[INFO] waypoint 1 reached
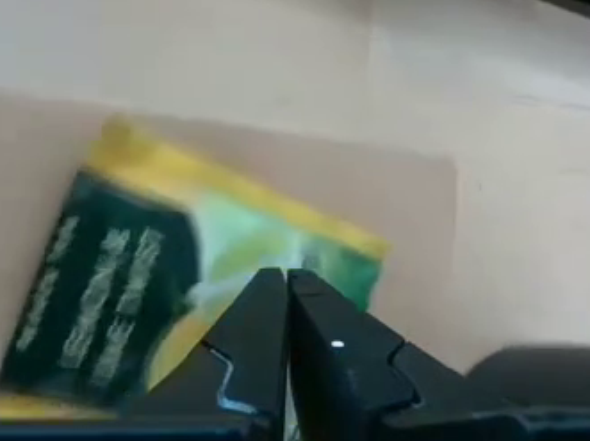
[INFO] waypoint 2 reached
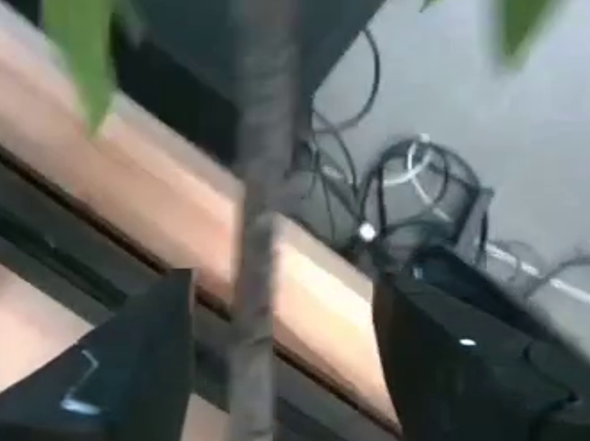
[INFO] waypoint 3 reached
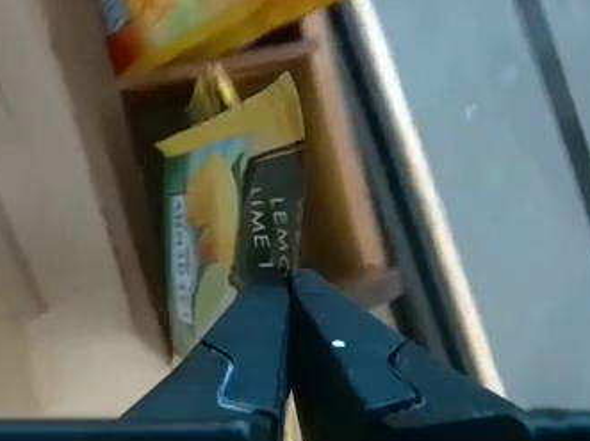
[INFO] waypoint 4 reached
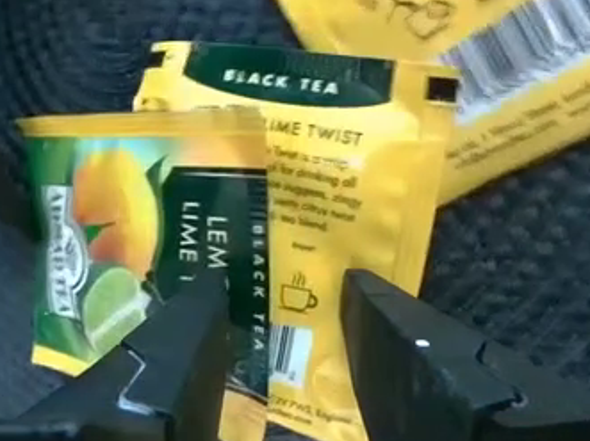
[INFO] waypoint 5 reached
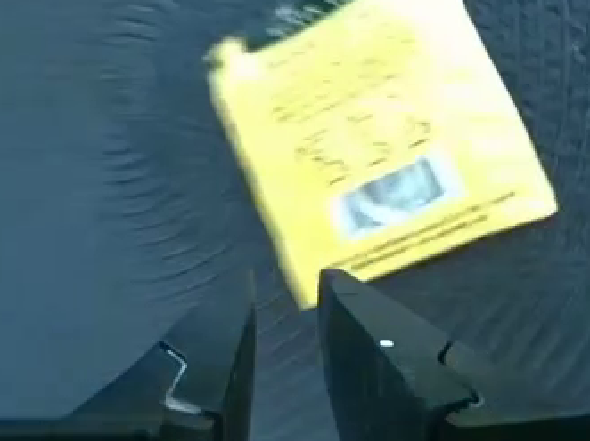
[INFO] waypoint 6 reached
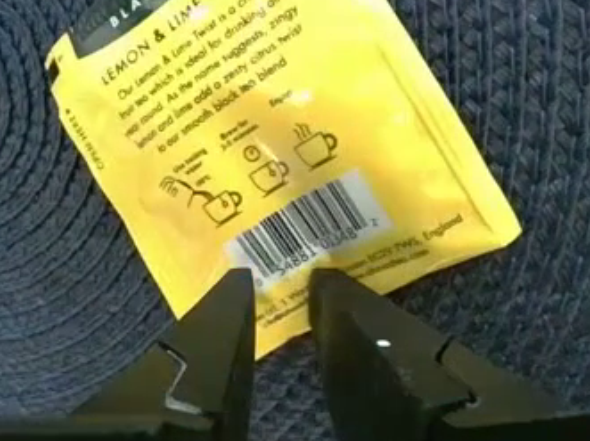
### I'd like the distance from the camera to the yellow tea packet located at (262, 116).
98 mm.

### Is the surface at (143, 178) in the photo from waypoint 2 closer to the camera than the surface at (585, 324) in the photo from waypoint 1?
Yes.

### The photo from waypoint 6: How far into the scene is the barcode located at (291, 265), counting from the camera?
102 mm.

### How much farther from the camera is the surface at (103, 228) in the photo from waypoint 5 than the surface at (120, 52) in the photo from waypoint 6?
76 mm.

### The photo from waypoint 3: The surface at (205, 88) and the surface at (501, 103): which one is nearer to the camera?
The surface at (205, 88).

